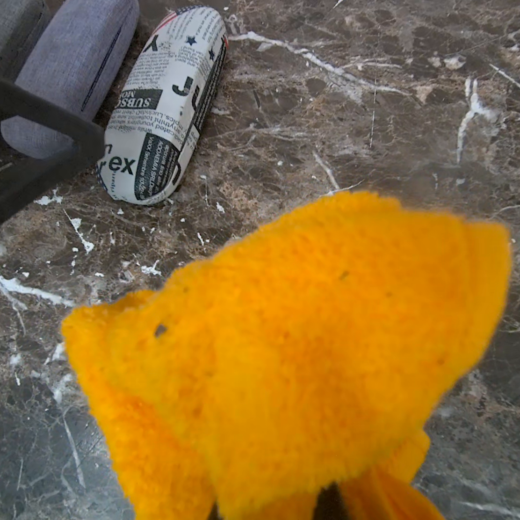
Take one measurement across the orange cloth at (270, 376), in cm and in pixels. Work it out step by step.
True span: about 10.0 cm
Endpoints: (78, 376), (459, 376)
Apparent span = 459 - 78 = 381 px
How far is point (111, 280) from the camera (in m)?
0.236
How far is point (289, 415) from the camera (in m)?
0.063
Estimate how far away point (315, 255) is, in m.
0.069
